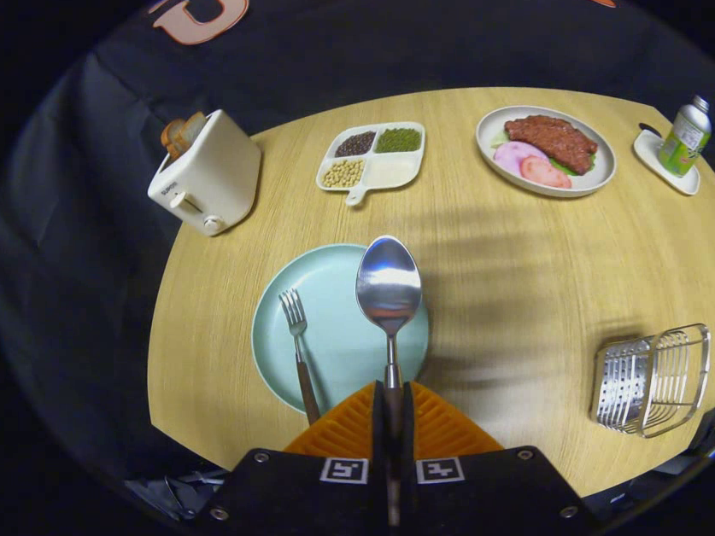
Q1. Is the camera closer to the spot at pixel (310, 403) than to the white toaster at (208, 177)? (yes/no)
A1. Yes

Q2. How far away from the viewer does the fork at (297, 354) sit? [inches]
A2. 11.9 in

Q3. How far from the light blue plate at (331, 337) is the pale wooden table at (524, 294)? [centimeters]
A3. 21.8 cm

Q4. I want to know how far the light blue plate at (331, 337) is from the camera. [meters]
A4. 0.309 m

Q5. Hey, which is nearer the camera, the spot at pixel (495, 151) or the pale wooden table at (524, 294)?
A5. The pale wooden table at (524, 294)

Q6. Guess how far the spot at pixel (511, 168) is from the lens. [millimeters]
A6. 300 mm

